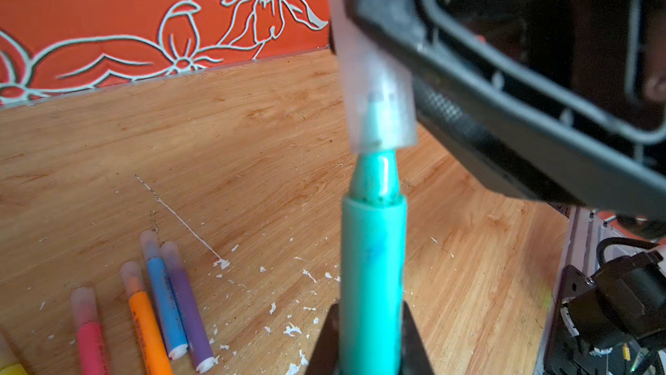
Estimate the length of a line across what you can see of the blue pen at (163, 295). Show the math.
Actual size ≈ 13.4 cm
Edge pixels: (146, 230), (179, 357)
Size in pixels = sqrt((179 - 146)^2 + (357 - 230)^2) = 131 px
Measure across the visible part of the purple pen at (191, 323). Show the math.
Actual size ≈ 13.3 cm
Edge pixels: (164, 243), (207, 370)
Size in pixels = sqrt((207 - 164)^2 + (370 - 243)^2) = 134 px
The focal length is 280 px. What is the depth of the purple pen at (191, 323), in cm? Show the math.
Distance from the camera = focal length * actual size / size in pixels = 280 * 13.3 / 134 = 27.8 cm
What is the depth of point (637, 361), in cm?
38.4
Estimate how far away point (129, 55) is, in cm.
47.8
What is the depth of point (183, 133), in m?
0.436
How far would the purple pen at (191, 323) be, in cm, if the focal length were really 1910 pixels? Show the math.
Distance from the camera = focal length * actual size / size in pixels = 1910 * 13.3 / 134 = 189.6 cm
